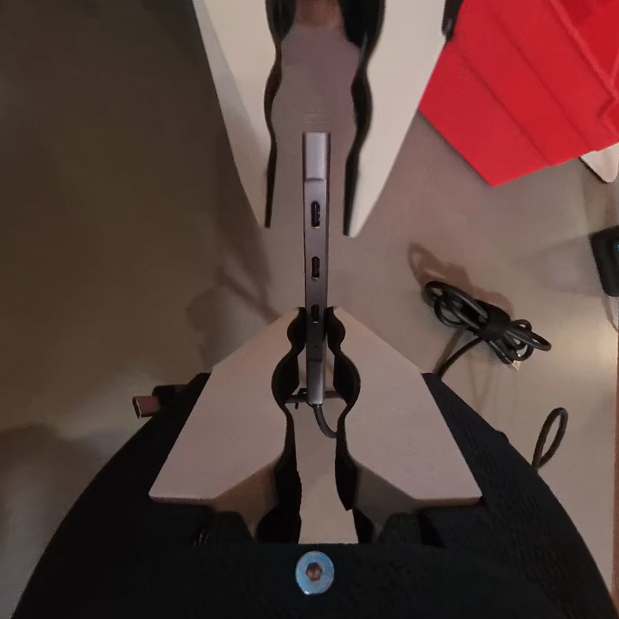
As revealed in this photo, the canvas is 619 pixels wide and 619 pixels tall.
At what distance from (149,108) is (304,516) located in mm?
241

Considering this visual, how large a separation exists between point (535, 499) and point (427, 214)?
0.792 feet

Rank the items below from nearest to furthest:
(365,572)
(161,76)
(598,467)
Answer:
(365,572), (161,76), (598,467)

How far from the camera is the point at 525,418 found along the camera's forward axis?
0.287 metres

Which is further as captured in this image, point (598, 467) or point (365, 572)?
point (598, 467)

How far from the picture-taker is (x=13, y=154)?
160 mm

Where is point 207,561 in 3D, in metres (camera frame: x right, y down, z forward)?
(-0.016, 0.039, 0.048)

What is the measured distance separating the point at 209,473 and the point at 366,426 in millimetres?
36

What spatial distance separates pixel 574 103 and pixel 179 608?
1.005 ft

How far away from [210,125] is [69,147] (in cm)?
7.1

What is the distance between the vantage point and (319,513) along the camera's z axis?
0.193 m

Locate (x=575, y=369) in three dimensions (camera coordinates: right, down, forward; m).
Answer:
(0.272, 0.063, 0.330)

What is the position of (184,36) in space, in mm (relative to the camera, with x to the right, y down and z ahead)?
(-69, -149, 205)

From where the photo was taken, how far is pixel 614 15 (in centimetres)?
30.4

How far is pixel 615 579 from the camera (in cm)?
31.3

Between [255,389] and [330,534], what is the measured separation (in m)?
0.159

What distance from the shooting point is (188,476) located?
0.066 metres

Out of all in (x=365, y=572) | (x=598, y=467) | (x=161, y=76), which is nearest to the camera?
(x=365, y=572)

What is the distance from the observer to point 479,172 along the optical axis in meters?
0.298

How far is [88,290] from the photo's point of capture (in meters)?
0.163

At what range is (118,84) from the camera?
18.5 cm
